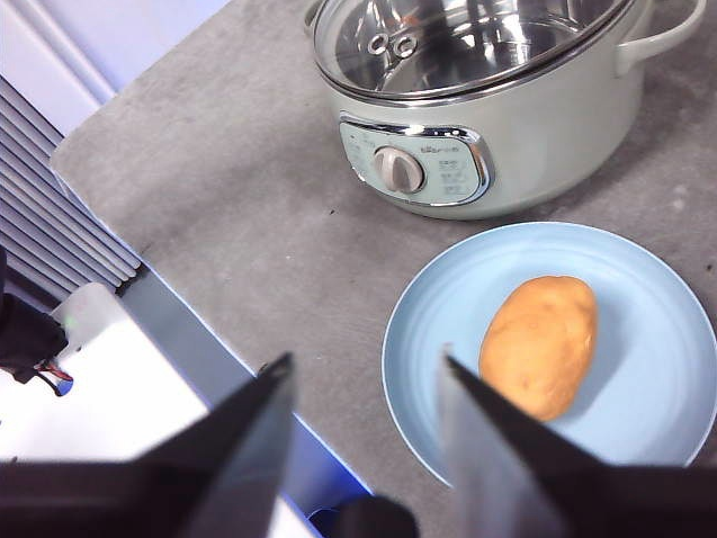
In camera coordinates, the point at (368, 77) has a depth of 0.425 metres.
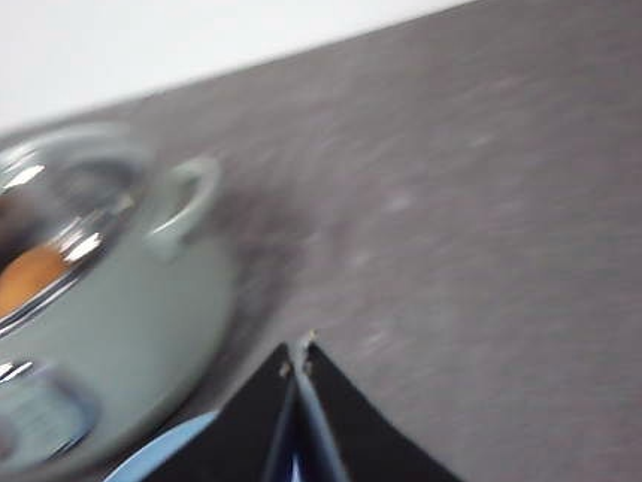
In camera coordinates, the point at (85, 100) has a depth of 0.937 metres.
